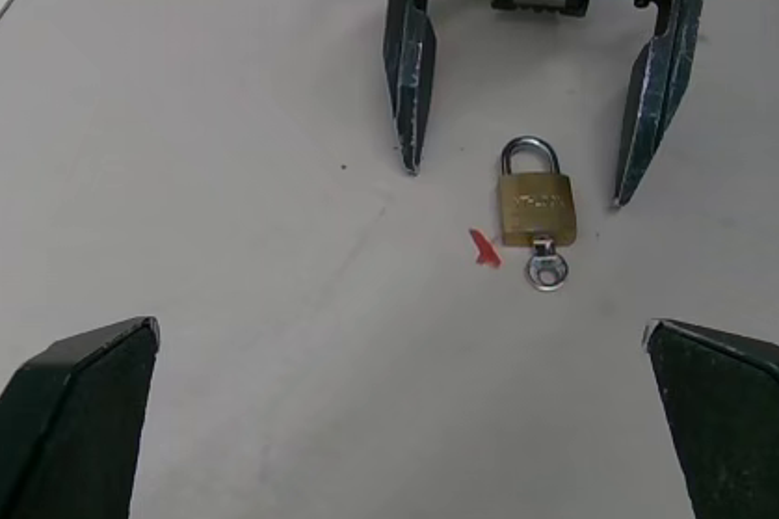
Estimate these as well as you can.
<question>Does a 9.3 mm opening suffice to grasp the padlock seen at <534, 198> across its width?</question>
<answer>no</answer>
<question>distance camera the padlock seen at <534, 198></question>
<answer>around 22.9 cm</answer>
